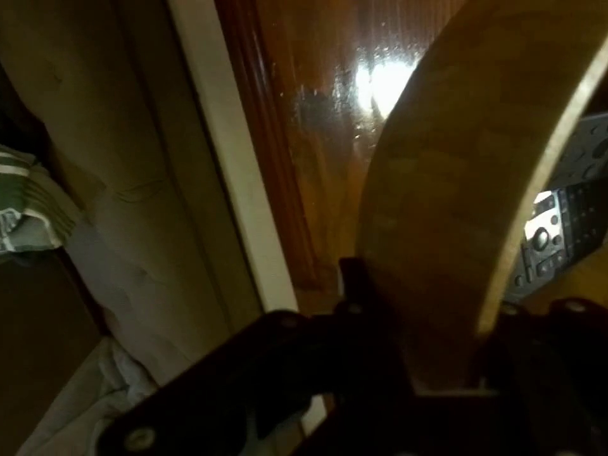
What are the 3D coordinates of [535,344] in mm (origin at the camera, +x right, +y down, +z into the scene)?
(52, 26, 105)

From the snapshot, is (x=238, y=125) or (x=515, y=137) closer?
(x=515, y=137)

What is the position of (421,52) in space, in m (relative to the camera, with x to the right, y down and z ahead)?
(0.085, -0.126, 0.336)

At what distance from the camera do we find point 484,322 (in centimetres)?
10.8

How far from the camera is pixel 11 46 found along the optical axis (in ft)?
2.125

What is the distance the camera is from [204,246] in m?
0.755

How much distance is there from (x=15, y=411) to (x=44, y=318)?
18.8 cm

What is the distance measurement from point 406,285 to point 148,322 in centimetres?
81.0

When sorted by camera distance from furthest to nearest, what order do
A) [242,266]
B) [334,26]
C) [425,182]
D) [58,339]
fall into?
[58,339], [242,266], [334,26], [425,182]

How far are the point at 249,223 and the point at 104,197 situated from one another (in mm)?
227

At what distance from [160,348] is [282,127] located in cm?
67.2

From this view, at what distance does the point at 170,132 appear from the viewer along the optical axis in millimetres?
672

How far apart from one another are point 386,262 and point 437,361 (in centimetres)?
3.2

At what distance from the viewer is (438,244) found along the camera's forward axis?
11.9 cm

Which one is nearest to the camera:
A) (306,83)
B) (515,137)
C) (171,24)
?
(515,137)

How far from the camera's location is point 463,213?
11.3 centimetres

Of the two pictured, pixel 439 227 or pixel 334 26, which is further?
pixel 334 26

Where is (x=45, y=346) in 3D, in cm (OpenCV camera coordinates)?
(-51.5, 23.6, 92.2)

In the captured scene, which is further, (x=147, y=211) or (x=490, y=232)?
(x=147, y=211)

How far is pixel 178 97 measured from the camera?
671 millimetres

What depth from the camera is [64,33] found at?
572 mm

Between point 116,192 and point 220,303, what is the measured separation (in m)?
0.259

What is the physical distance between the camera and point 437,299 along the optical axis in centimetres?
11.8
